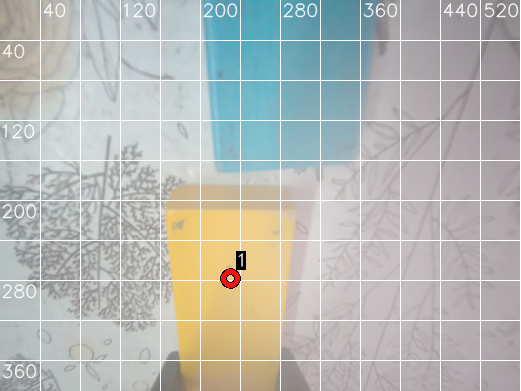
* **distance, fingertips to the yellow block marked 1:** 4 centimetres
